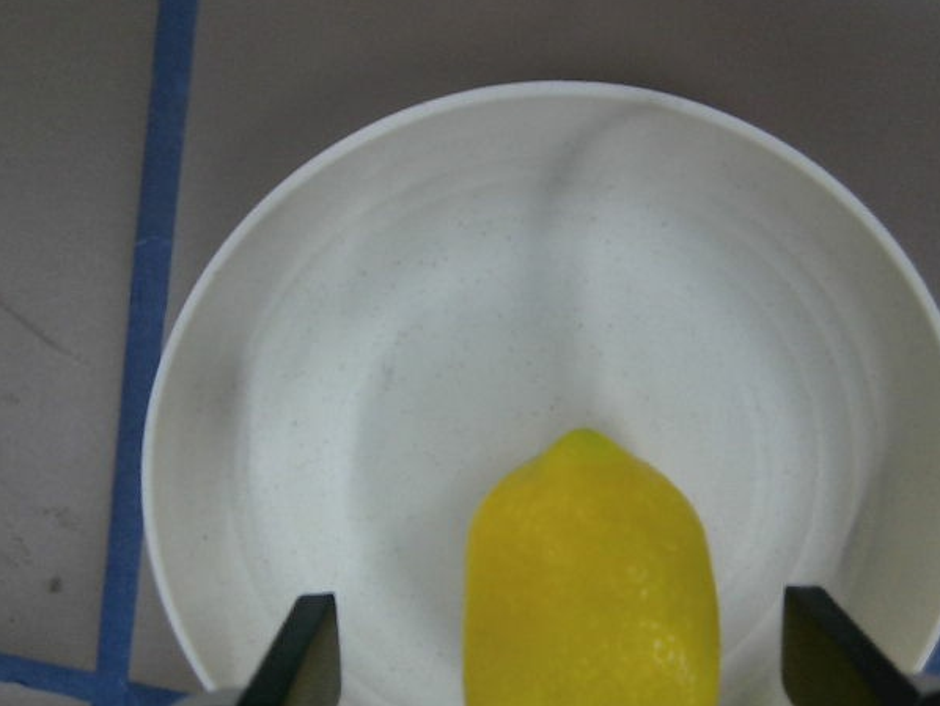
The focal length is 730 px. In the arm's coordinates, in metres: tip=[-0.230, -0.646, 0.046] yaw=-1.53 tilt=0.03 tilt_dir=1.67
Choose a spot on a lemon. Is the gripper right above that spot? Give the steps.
Lemon: pixel (593, 596)
Where the gripper would land: (555, 606)
Error right in the picture ≈ 0.007 m
Error up in the picture ≈ 0.011 m
Picture right, in the arm's axes = (cos(yaw), sin(yaw)) = (cos(-1.53), sin(-1.53)) = (0.041, -0.999)
Picture up, in the arm's axes = (-sin(yaw), cos(yaw)) = (0.999, 0.041)
Move = error right · picture right + error up · picture up = 0.007 · (0.041, -0.999) + 0.011 · (0.999, 0.041) = (0.011, -0.007) m
Target = tip + move = (-0.230, -0.646) + (0.011, -0.007) = (-0.219, -0.653) m
Length of the move = √(0.011² + (-0.007)²) = 0.013 m
Lined up (within 0.02 m)? 0.013 < 0.02, so yes
